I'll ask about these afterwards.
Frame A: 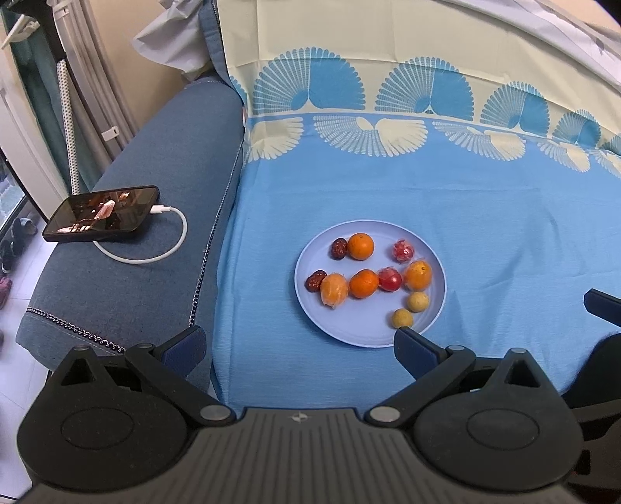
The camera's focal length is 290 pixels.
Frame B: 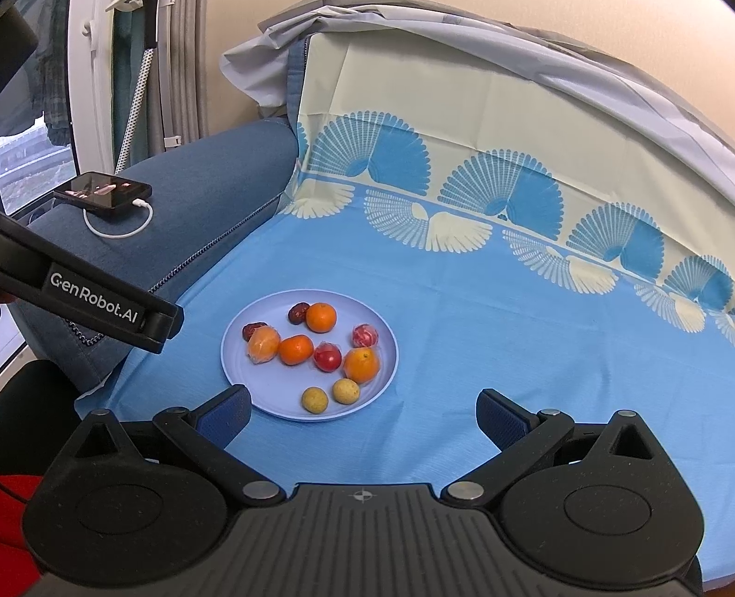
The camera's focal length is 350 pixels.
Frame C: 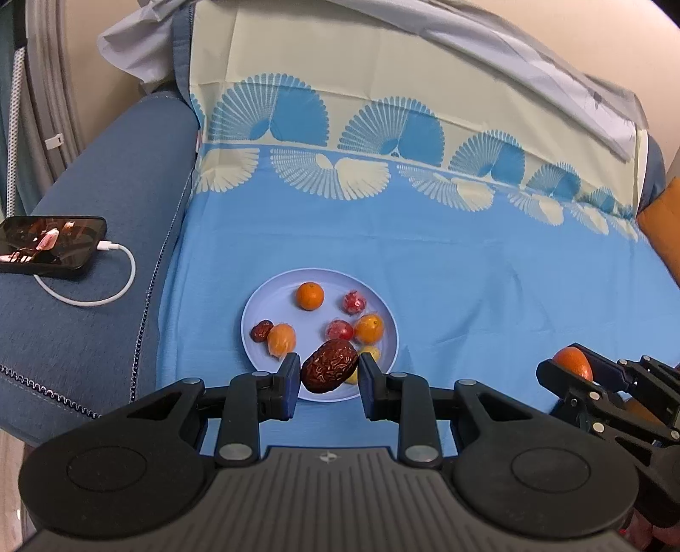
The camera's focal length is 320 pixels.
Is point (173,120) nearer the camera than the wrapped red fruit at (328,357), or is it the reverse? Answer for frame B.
the wrapped red fruit at (328,357)
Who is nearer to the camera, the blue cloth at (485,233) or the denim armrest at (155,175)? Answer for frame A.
the denim armrest
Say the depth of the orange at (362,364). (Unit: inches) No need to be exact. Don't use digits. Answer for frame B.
fourteen inches
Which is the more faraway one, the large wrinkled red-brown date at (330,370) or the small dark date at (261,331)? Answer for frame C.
the small dark date
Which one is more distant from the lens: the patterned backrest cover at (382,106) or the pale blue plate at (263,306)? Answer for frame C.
the patterned backrest cover
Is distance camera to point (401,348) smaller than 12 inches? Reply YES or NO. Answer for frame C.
NO
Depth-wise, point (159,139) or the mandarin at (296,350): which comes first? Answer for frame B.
the mandarin at (296,350)
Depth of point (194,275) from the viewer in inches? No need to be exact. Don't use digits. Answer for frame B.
eighteen inches
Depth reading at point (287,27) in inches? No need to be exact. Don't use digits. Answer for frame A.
nineteen inches
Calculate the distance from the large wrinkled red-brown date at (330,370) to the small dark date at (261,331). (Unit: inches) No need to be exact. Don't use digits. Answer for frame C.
ten inches
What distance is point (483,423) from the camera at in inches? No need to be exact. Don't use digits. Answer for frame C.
three inches
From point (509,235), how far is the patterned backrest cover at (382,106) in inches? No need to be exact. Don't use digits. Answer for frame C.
sixteen inches
